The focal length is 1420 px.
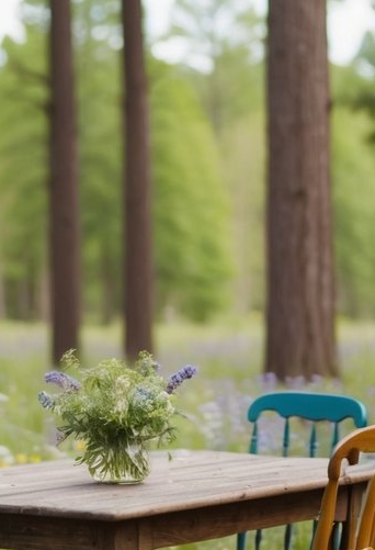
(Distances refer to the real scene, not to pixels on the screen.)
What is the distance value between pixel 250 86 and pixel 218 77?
1.02m

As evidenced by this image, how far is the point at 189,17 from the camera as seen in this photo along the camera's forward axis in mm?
40084

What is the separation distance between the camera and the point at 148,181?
14897 millimetres

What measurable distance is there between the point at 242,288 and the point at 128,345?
3367 centimetres

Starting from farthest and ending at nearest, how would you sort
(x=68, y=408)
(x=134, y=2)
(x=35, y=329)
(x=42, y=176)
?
(x=42, y=176)
(x=35, y=329)
(x=134, y=2)
(x=68, y=408)

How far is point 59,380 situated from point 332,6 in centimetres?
2537

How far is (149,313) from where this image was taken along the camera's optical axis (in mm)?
14849

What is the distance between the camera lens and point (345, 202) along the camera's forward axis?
4208 centimetres

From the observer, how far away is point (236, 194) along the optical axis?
44903 mm

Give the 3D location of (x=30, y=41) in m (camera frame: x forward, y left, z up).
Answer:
(31.02, 3.47, 5.17)

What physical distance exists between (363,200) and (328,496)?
124 ft

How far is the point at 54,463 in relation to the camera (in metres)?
6.20

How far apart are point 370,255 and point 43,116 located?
50.8ft

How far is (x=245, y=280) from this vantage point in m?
47.9

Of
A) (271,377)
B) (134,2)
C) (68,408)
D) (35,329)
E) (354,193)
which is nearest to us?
(68,408)

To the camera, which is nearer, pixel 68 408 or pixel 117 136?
pixel 68 408

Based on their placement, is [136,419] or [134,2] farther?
[134,2]

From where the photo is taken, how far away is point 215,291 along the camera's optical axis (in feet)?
121

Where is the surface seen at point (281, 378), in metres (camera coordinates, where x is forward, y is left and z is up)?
(11.06, -0.72, -0.79)

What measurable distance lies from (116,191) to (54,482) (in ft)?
89.3

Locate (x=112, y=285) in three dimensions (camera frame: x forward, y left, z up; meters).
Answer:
(38.15, 2.02, -0.29)

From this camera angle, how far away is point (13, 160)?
105 feet
